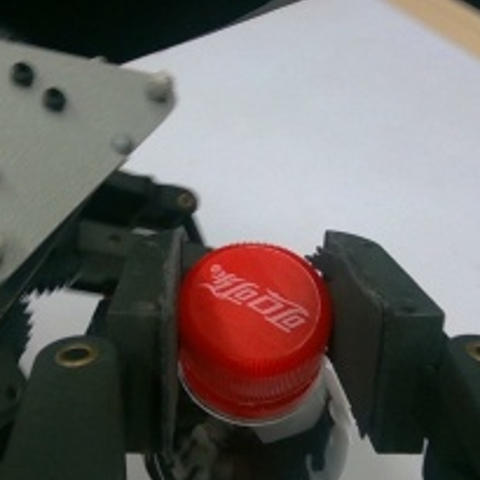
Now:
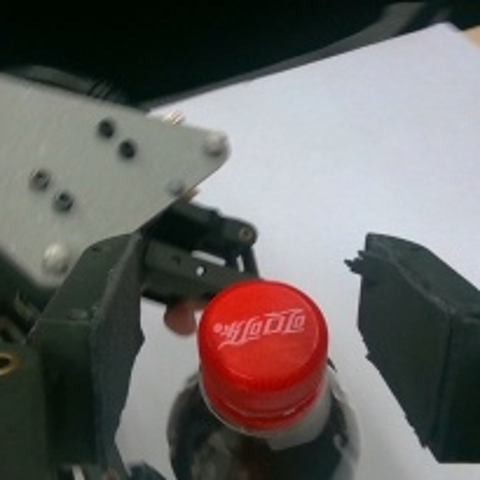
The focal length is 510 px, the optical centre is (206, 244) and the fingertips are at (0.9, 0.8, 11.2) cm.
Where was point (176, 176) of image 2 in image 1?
[121, 130]
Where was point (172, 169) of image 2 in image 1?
[114, 122]
